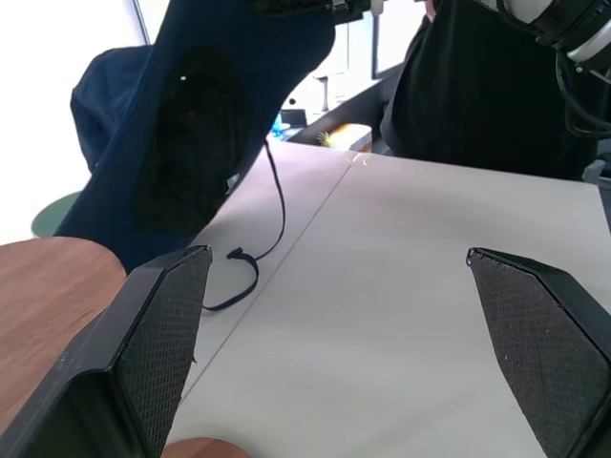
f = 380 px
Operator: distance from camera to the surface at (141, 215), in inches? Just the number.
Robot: 14.4
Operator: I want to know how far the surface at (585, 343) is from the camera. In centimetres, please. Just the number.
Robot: 6.2
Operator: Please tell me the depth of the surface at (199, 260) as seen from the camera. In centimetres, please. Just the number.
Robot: 9.3
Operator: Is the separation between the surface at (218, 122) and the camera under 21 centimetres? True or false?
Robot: False.
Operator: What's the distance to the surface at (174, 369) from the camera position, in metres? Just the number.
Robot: 0.076
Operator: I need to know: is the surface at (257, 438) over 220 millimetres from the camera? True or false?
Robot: True.
